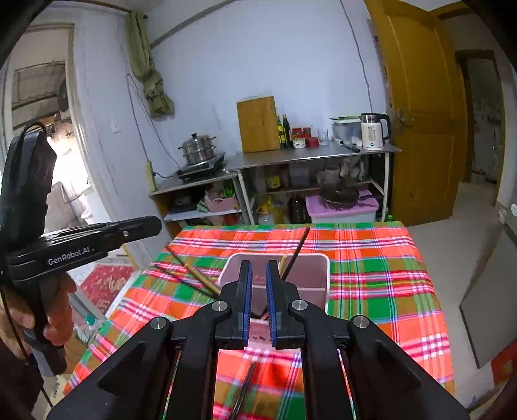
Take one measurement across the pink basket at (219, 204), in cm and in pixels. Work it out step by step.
Physical size ≈ 23.0 cm
Opposite edges: (206, 205), (237, 202)
Size in pixels = √((237 − 206)² + (205 − 202)²) = 31 px
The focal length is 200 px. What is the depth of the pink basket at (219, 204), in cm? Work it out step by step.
Distance from the camera = focal length × physical size / size in pixels = 200 × 23.0 / 31 = 148.4 cm
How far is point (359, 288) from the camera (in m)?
0.331
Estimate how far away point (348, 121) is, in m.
1.161
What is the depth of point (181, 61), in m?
1.254
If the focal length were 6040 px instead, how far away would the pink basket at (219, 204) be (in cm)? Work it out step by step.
Distance from the camera = focal length × physical size / size in pixels = 6040 × 23.0 / 31 = 4481.3 cm
